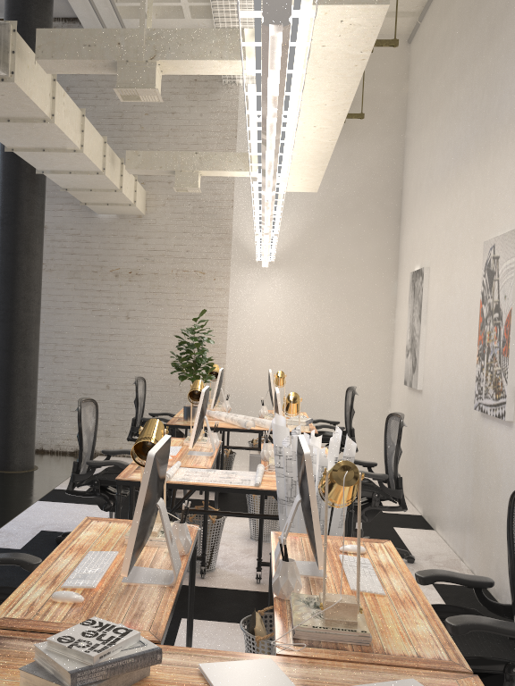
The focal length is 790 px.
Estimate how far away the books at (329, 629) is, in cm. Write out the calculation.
Opposite edges: (291, 615), (366, 621)
True size ≈ 23.0 cm
Size in the image = √((366 − 291)² + (621 − 615)²) = 75 px
Distance = focal length × true size / size in the image = 790 × 23.0 / 75 = 242.3 cm
